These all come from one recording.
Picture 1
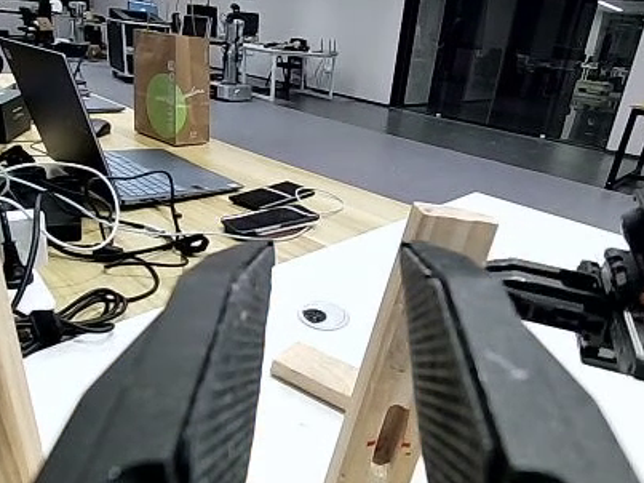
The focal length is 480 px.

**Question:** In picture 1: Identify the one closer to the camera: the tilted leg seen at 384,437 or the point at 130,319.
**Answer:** That would be the tilted leg seen at 384,437.

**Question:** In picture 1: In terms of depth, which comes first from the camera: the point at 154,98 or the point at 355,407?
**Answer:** That's the point at 355,407.

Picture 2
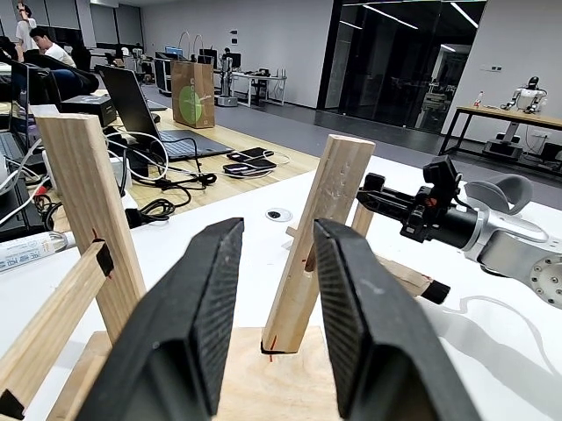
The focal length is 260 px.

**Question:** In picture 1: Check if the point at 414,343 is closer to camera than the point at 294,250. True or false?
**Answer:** true

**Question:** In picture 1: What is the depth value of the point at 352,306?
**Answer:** Around 58.7 cm.

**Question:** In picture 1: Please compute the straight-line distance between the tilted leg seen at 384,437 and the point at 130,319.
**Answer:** ~38.2 cm

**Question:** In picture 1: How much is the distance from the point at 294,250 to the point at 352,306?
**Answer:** My estimate is 18.1 cm.

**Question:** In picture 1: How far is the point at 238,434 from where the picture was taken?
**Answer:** Its depth is about 7.2 cm.

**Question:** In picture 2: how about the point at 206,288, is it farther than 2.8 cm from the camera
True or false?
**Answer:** true

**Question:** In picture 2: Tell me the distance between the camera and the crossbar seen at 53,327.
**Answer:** Looks like 15.3 cm.

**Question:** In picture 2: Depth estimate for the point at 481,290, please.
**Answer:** 42.2 cm, roughly.

